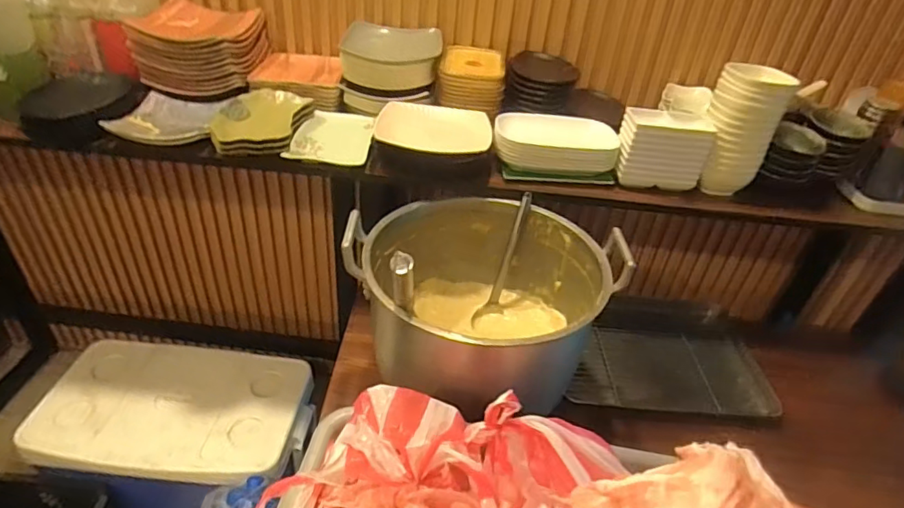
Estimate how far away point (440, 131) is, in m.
0.959
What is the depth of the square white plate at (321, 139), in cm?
101.4
